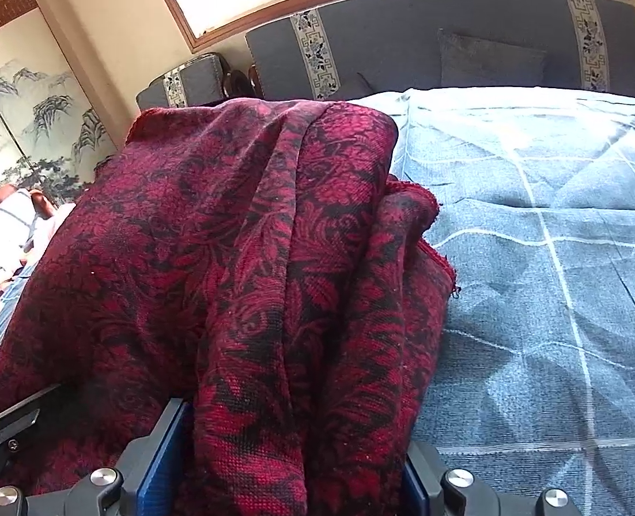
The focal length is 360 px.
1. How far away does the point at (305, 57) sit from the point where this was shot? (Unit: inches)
approx. 48.6 in
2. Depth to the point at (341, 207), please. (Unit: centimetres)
approx. 10.6 cm
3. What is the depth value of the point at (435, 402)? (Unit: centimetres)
approx. 13.4 cm
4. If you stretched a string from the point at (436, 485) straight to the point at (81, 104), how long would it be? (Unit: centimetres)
approx. 228.2 cm
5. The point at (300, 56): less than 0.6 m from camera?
no
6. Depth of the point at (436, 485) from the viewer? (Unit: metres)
approx. 0.066 m
